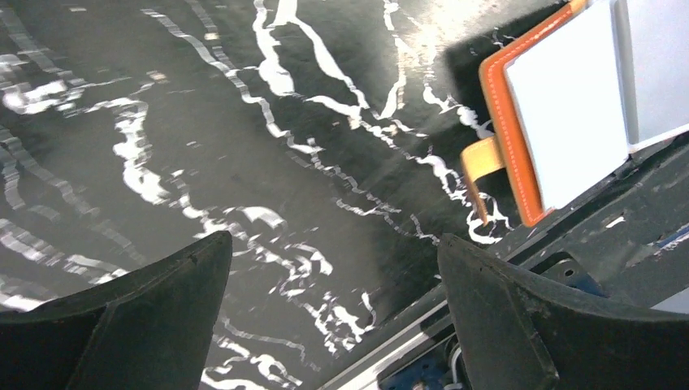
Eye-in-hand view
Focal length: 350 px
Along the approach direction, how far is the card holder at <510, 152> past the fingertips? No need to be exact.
Only counting the approach direction, the card holder at <510, 152> is forward of the fingertip plane by 5 centimeters.
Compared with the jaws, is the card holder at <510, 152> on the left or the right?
In this image, the card holder at <510, 152> sits on the gripper's right.
